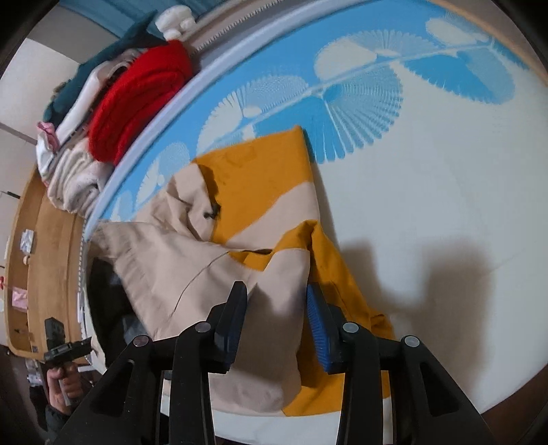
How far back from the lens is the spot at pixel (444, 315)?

142 millimeters

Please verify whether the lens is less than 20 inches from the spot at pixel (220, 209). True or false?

True

